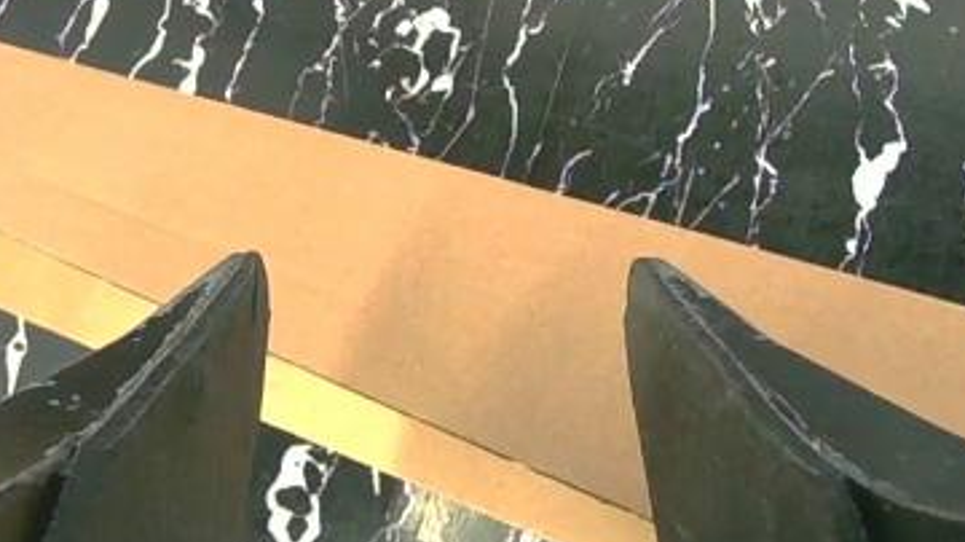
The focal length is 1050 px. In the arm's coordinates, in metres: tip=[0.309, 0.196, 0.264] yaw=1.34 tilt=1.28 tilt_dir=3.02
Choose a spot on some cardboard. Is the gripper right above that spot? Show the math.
Cardboard: pixel (448, 301)
Where the gripper would land: (534, 343)
Error right in the image ≈ -0.017 m
Error up in the image ≈ 0.009 m
Image right, in the arm's axes = (cos(yaw), sin(yaw)) = (cos(1.34), sin(1.34)) = (0.229, 0.973)
Image up, in the arm's axes = (-sin(yaw), cos(yaw)) = (-0.973, 0.229)
Move = error right * image right + error up * image up = -0.017 * (0.229, 0.973) + 0.009 * (-0.973, 0.229) = (-0.013, -0.014) m
Target = tip + move = (0.309, 0.196) + (-0.013, -0.014) = (0.296, 0.182) m
Length of the move = sqrt((-0.013)^2 + (-0.014)^2) = 0.019 m
Lined up (within 0.02 m)? 0.019 < 0.02, so yes
